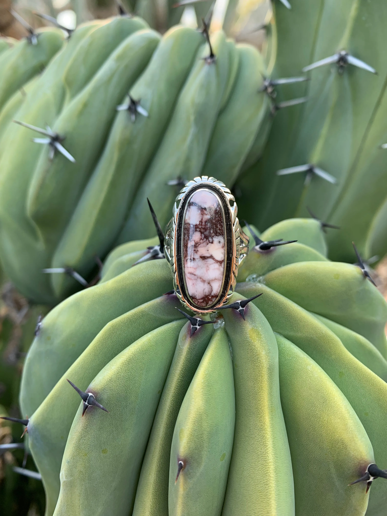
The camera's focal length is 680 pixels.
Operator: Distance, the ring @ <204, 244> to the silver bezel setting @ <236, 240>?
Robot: 0.9 cm
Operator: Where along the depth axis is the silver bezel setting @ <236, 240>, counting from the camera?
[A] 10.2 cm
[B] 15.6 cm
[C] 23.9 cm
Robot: B
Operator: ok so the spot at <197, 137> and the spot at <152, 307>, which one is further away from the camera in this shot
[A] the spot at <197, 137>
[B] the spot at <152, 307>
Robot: A
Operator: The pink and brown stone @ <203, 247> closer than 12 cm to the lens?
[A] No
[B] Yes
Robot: A
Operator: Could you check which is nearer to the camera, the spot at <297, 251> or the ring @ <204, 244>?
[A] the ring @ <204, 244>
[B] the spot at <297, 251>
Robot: A
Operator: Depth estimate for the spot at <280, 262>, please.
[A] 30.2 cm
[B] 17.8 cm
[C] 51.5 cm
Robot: B
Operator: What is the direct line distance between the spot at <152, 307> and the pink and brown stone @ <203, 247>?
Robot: 2.0 cm
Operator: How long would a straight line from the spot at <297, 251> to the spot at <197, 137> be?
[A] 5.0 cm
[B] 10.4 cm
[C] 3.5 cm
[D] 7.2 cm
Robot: A
